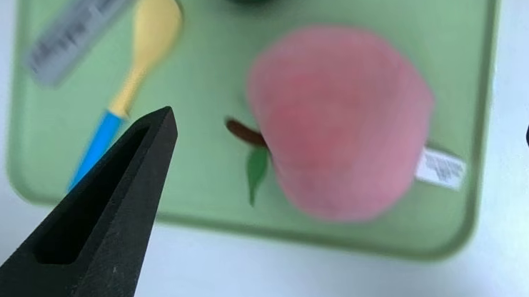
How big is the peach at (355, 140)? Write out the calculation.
True span ≈ 11.8 cm
Endpoints: (315, 26), (381, 213)
Span in pixels = √((381 − 315)² + (213 − 26)²) = 198 px
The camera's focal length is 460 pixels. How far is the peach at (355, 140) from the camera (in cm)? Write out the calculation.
Distance = focal length × true span / span in pixels = 460 × 11.8 / 198 = 27.4 cm
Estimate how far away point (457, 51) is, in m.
0.32
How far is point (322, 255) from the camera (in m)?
0.34
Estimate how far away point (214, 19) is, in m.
0.36
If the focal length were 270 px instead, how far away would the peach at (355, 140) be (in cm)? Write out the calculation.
Distance = focal length × true span / span in pixels = 270 × 11.8 / 198 = 16.1 cm
